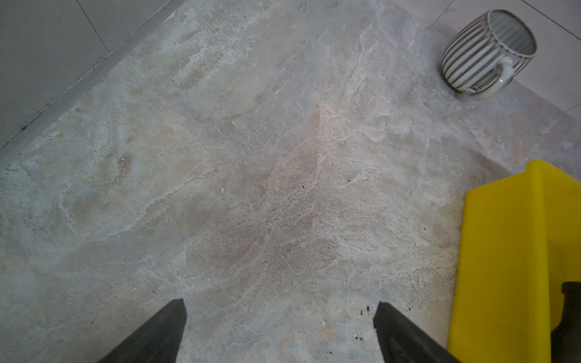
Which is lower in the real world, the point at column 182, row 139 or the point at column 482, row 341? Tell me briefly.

It's the point at column 182, row 139.

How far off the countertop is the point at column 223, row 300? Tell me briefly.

It's 0.0 inches up.

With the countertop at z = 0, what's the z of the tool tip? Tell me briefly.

I'd estimate 3.9 inches.

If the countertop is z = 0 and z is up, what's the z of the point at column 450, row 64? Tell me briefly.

Its height is 1.0 inches.

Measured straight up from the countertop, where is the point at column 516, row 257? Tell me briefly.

It's 2.2 inches up.

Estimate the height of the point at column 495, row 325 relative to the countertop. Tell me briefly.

Its height is 1.7 inches.

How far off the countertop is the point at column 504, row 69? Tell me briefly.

Its height is 2.5 inches.

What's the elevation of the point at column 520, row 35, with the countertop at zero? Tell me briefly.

Its height is 2.7 inches.

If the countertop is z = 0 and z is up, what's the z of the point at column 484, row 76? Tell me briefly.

Its height is 1.8 inches.

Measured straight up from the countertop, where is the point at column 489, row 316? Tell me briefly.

Its height is 1.5 inches.

